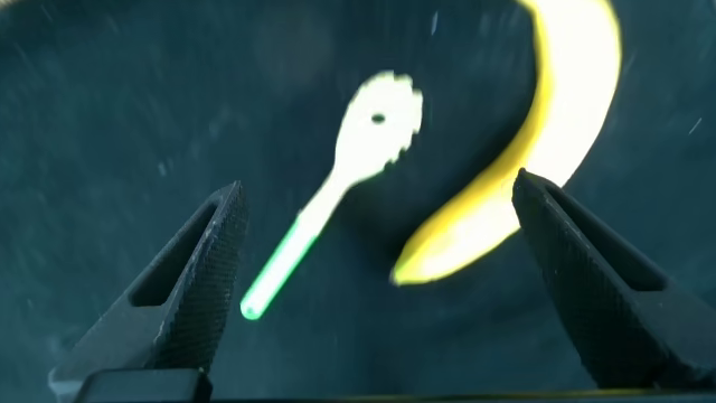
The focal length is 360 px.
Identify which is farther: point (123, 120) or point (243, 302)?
point (243, 302)

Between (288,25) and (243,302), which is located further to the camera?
(243,302)

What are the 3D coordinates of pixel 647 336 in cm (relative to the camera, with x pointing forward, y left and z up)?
(6.6, -5.4, -2.5)

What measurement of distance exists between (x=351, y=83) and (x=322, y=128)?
29mm

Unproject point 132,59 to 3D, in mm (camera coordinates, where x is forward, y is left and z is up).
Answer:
(188, 114, 74)

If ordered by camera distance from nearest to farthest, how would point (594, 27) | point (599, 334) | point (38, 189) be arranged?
point (599, 334)
point (594, 27)
point (38, 189)

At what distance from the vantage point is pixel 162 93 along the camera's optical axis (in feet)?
0.64

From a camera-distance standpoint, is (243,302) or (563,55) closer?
(563,55)

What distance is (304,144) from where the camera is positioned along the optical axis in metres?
0.21

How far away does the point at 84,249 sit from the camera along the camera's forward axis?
217 millimetres

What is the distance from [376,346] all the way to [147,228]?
0.553 feet

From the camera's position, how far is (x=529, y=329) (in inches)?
10.19

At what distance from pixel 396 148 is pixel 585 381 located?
0.24 metres

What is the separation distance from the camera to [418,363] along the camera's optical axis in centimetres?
26.0

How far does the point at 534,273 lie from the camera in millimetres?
245

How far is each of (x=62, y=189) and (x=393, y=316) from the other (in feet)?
0.71

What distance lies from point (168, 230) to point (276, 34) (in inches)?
5.14

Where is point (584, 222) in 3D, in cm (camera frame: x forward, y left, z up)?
(9.3, -6.0, -0.6)

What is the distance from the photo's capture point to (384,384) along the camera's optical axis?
0.862ft

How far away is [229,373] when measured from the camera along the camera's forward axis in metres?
0.25

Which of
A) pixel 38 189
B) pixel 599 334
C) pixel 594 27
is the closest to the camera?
pixel 599 334

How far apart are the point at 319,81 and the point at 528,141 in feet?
0.39

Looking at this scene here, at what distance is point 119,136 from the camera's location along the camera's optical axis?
0.20 meters
